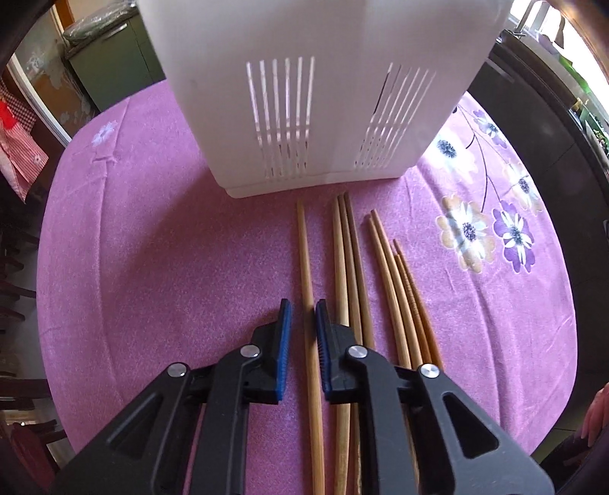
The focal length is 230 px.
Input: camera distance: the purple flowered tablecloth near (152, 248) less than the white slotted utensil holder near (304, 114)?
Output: No
